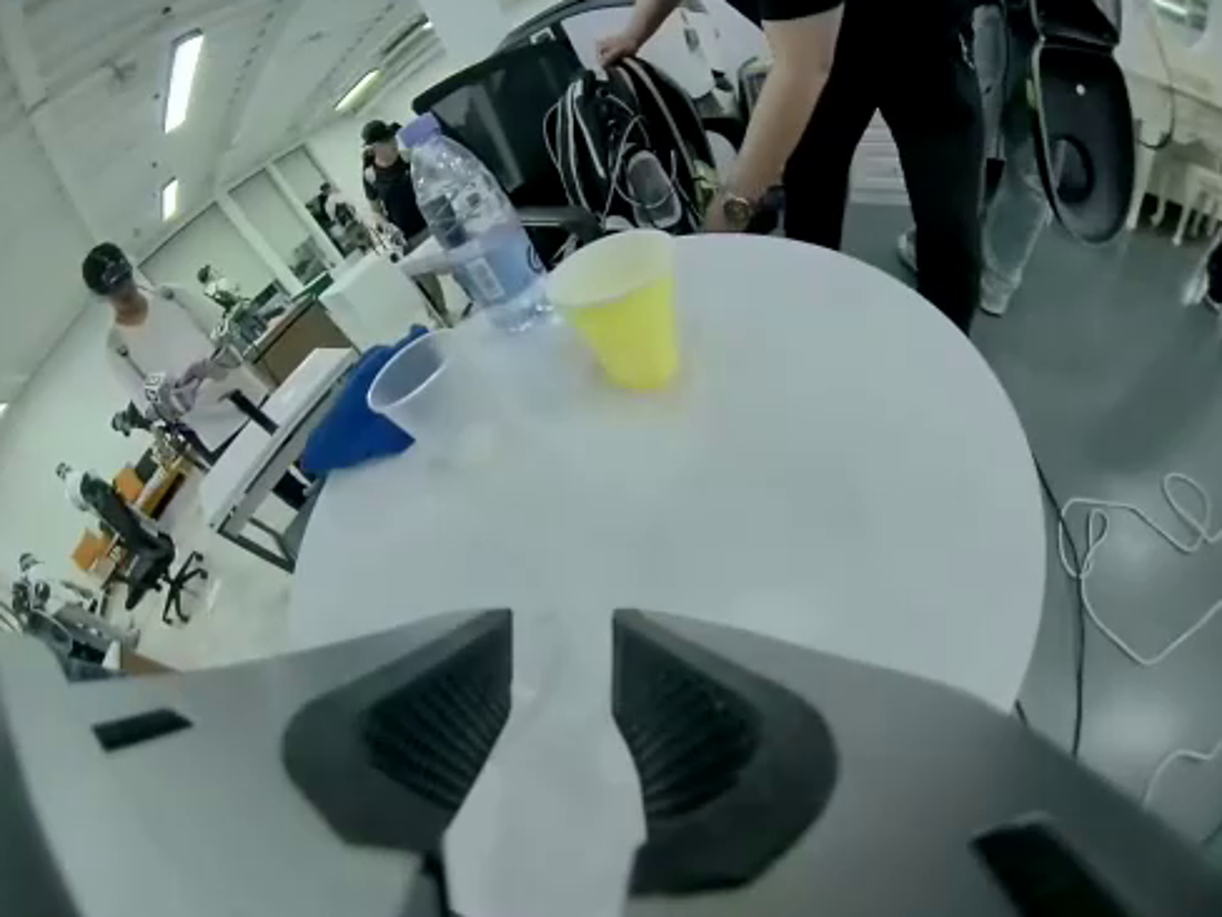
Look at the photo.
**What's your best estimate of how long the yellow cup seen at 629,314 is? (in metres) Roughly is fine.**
0.09m.

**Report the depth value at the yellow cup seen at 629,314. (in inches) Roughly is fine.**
7in.

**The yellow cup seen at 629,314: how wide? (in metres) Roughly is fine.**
0.06m.

